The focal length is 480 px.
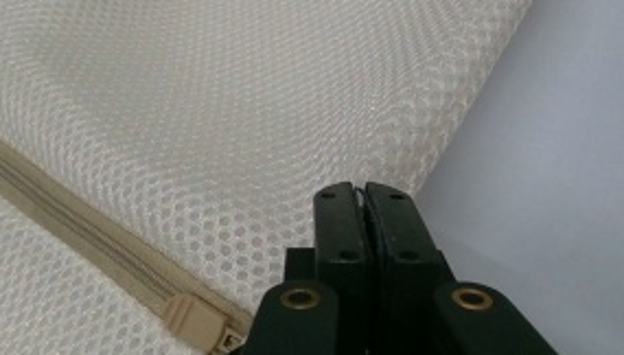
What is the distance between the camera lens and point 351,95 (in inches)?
6.92

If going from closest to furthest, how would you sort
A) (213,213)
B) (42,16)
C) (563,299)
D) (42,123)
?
(563,299)
(213,213)
(42,123)
(42,16)

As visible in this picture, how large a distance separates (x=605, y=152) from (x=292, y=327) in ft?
0.393

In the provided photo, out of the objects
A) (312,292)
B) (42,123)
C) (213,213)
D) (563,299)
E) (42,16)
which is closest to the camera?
(312,292)

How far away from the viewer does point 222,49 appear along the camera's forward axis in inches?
8.13

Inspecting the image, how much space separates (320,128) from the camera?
0.556 ft

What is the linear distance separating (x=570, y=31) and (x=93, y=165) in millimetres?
175

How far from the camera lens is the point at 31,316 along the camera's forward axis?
0.452 ft

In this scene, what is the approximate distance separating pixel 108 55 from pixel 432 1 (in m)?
0.140

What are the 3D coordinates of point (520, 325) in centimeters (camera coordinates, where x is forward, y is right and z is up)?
(6.3, 2.8, -2.0)

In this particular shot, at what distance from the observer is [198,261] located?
0.131 m

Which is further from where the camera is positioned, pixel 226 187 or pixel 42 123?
pixel 42 123

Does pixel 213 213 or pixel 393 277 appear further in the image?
pixel 213 213

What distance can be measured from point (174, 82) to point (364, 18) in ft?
0.271

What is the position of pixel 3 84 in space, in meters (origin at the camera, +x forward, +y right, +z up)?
(0.202, -0.129, 0.039)

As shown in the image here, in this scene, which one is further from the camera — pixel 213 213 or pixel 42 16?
pixel 42 16

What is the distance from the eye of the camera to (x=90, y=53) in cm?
21.5

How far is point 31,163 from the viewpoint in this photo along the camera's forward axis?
0.594 ft

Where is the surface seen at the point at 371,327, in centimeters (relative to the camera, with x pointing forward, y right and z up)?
(8.2, 1.0, -2.6)

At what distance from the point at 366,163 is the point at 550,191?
0.176 feet

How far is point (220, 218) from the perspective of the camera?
0.139 meters

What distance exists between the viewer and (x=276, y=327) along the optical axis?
6.5 cm

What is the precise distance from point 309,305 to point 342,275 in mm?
10
